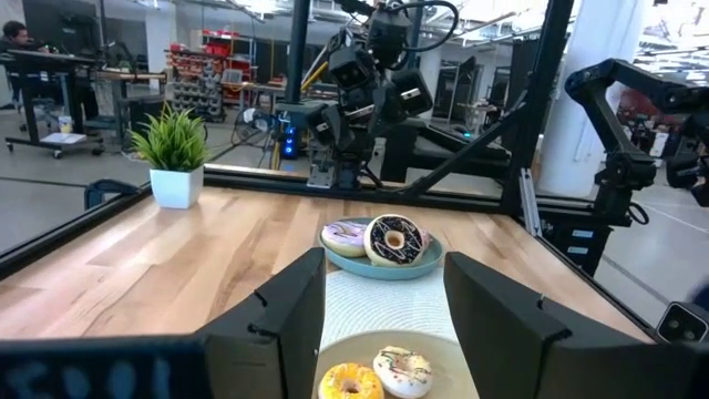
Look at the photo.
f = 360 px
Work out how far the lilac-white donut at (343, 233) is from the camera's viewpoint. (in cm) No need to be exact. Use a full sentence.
The lilac-white donut at (343, 233) lies at roughly 48 centimeters from the camera.
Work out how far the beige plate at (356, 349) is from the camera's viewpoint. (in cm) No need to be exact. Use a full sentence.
The beige plate at (356, 349) lies at roughly 29 centimeters from the camera.
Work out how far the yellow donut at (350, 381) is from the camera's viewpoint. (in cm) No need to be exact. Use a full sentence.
The yellow donut at (350, 381) lies at roughly 26 centimeters from the camera.
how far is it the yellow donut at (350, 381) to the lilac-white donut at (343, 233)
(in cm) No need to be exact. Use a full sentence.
The distance separating the yellow donut at (350, 381) and the lilac-white donut at (343, 233) is roughly 24 centimeters.
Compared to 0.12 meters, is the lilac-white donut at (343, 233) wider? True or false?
False.
